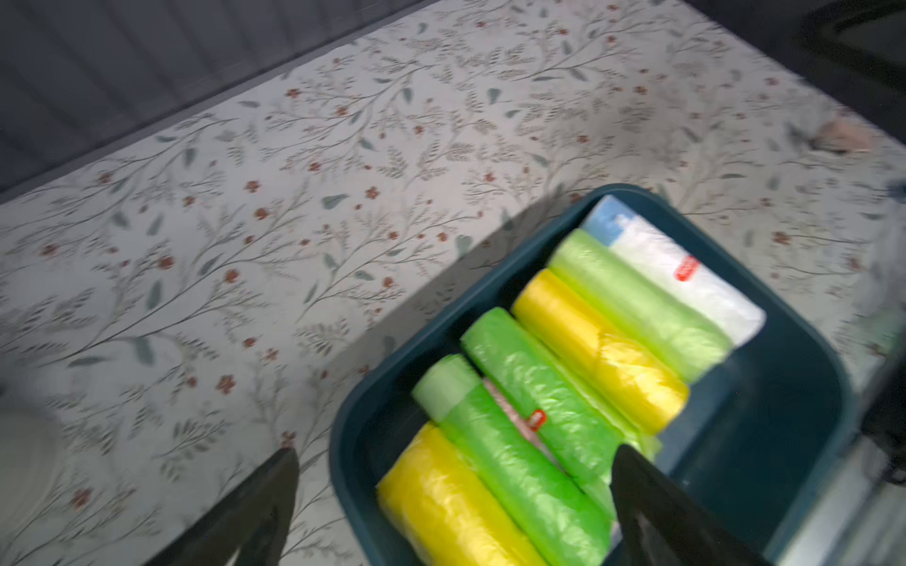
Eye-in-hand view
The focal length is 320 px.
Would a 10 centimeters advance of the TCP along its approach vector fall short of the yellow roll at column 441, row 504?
No.
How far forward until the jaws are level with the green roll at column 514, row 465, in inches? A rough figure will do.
3 inches from the fingertips.
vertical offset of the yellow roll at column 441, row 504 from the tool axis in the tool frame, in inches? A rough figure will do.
You'd move 4 inches down.
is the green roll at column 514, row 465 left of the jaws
No.
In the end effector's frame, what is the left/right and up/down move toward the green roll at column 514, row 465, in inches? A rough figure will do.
Move the gripper 2 inches right and 4 inches down.
